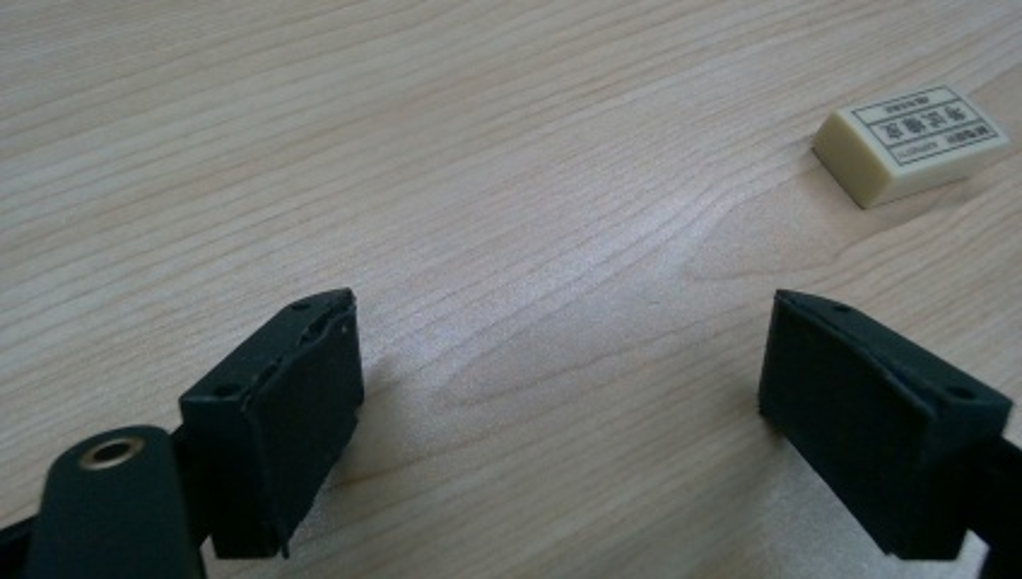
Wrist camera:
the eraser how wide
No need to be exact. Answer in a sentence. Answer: For the eraser, the width is 0.02 m.
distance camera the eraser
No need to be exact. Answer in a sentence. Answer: The range from the camera to the eraser is 0.12 m.
